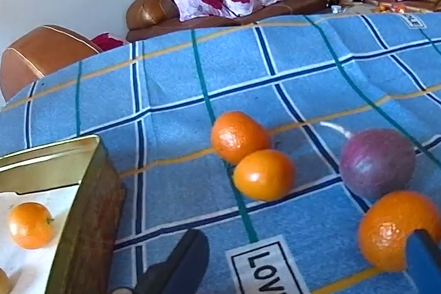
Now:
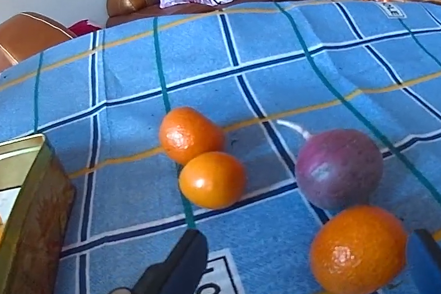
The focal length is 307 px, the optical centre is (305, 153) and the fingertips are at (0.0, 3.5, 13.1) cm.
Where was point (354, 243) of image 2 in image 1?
[399, 218]
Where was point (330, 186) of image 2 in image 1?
[372, 176]
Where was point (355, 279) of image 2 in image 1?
[399, 252]
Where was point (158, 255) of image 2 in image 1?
[213, 244]
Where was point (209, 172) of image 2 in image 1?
[264, 167]
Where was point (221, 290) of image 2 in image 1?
[277, 270]
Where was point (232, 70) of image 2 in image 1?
[269, 79]
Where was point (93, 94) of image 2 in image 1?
[136, 101]
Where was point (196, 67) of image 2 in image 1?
[236, 76]
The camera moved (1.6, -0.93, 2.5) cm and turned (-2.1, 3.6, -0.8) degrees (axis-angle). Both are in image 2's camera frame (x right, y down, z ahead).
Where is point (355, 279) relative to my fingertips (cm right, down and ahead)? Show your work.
In image 1: (399, 252)
Lens distortion: large, but it has little effect on this depth
Without the rotation = (399, 252) rotated by (2.1, -3.6, 0.8) degrees = (376, 239)
Parallax in y = 239 - 279 = -40 px
Pixels from centre = 239 - 153 = 86 px
Depth = (focal length * move down - pixels from centre * move ahead) / parallax = (307 * (-0.93) - 86 * 2.5) / (-40) = (-285.51 - 215) / (-40) = -500.51 / (-40) = 12.5 cm
Right of the camera ~ 2.2 cm
Down from the camera ~ 5.5 cm
Offset = (right, down, depth) - fingertips = (2.2, 5.5, 12.5) - (0.0, 3.5, 13.1) = (2.2, 2.0, -0.6) cm
Between the fingers? maybe
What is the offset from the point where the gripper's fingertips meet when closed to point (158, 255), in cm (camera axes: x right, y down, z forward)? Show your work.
In image 1: (213, 244)
Lens distortion: too large to triangulate
Depth ~ 15.5 cm
Right of the camera ~ -8.4 cm
Down from the camera ~ 5.9 cm
Offset = (right, down, depth) - fingertips = (-8.4, 5.9, 15.5) - (0.0, 3.5, 13.1) = (-8.4, 2.4, 2.4) cm
Between the fingers? no
